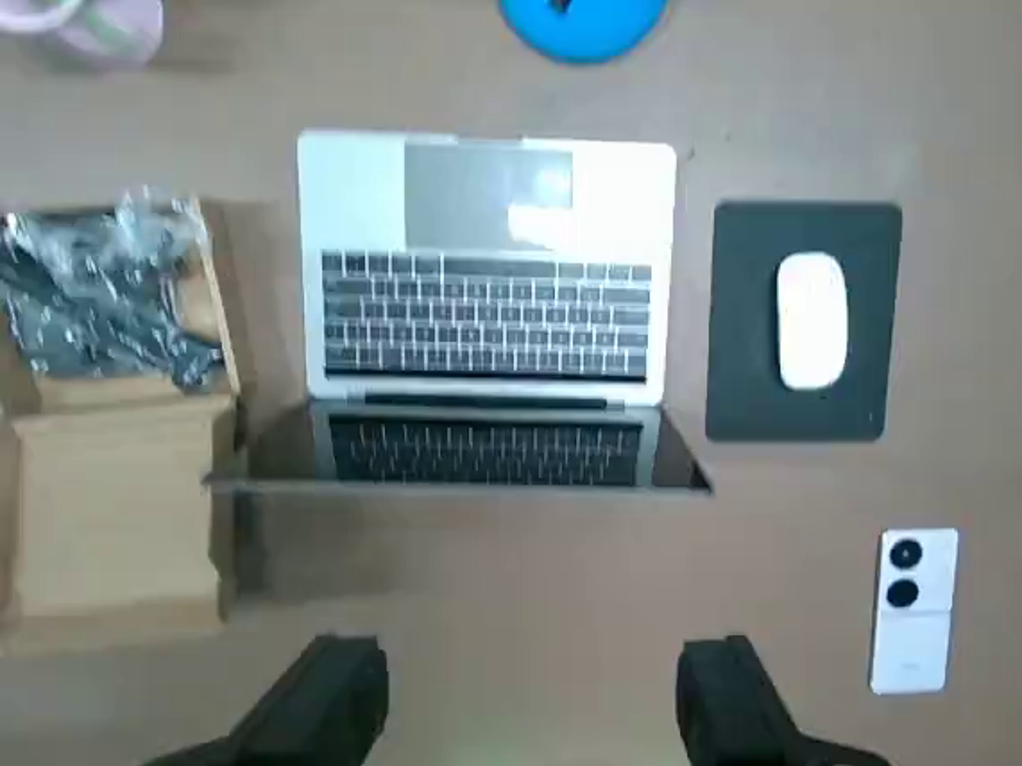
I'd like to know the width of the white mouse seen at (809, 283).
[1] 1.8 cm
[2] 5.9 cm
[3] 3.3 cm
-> [2] 5.9 cm
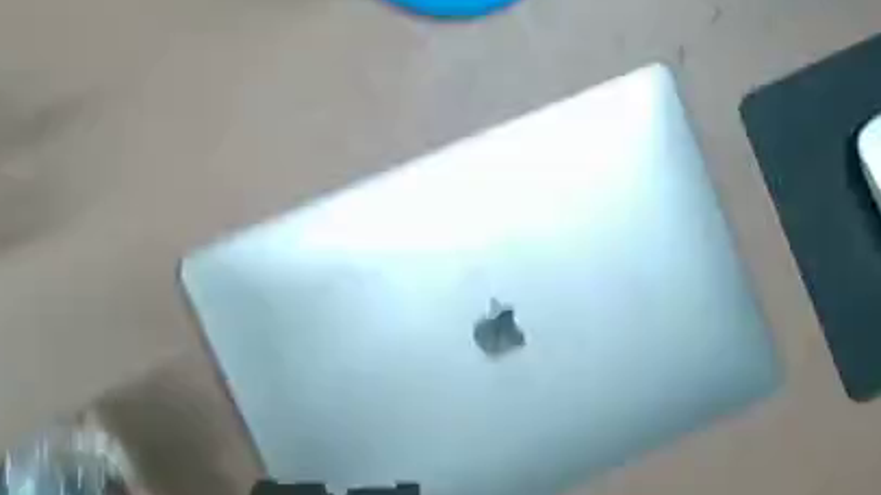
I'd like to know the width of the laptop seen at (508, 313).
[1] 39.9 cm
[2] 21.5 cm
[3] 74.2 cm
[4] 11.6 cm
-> [2] 21.5 cm
